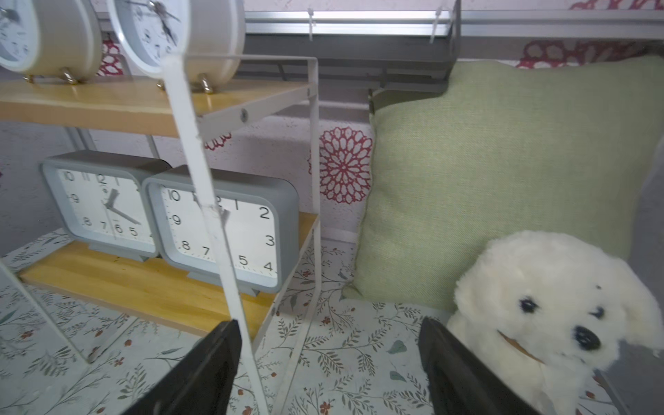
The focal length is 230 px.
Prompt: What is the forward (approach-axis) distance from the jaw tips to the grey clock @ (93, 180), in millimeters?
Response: 179 mm

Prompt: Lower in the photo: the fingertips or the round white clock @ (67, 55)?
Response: the fingertips

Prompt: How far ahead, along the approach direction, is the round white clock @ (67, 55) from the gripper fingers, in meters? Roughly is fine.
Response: 0.18 m

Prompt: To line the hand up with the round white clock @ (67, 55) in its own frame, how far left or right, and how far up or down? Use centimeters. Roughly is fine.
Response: 24 cm to the left, 11 cm up

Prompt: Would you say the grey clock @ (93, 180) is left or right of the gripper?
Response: left

